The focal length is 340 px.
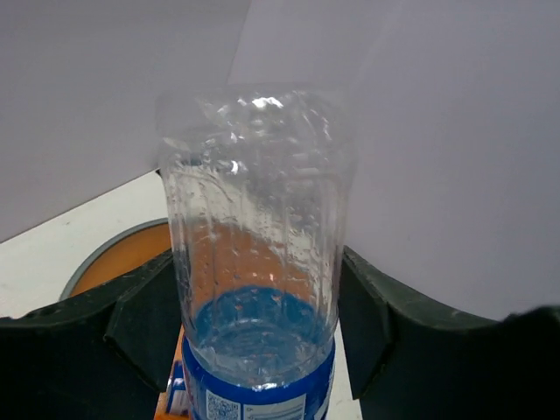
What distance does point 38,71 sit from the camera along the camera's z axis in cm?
40.2

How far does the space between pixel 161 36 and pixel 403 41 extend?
37.3cm

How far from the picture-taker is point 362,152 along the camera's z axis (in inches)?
25.56

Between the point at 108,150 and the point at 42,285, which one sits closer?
the point at 42,285

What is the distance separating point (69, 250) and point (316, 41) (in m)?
0.55

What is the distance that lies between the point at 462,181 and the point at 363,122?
0.20m

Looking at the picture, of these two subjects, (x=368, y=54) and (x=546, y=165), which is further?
(x=368, y=54)

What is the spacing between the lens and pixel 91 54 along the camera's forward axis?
1.456 feet

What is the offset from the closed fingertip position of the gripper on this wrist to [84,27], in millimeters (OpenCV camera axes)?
(-225, -243, 264)

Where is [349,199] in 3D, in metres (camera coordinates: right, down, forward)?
(0.157, -0.028, 0.711)

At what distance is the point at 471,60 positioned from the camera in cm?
48.9

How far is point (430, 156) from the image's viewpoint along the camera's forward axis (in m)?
0.58

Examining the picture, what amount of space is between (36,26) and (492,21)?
0.56 metres

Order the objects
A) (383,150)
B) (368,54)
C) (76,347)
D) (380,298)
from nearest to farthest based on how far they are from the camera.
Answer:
1. (76,347)
2. (380,298)
3. (368,54)
4. (383,150)

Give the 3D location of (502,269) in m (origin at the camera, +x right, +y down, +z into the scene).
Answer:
(0.409, 0.101, 0.607)

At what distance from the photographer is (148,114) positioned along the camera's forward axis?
0.61 metres

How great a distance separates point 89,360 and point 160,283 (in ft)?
0.14

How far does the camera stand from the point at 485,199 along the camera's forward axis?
1.869ft

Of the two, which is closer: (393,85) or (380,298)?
(380,298)

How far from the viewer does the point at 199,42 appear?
59.4cm

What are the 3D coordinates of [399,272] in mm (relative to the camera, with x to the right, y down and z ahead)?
(267, 125, 725)

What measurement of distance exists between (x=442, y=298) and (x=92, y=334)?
2.465ft

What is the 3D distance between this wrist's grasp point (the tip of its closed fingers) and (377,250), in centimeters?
62.7

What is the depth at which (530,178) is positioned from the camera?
515mm

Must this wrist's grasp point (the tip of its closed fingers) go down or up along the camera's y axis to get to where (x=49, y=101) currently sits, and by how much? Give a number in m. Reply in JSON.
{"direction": "up", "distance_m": 0.161}

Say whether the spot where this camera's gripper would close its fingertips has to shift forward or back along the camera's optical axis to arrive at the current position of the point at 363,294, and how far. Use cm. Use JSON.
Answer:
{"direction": "back", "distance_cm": 5.3}

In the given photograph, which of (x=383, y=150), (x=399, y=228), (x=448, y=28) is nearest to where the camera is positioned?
(x=448, y=28)
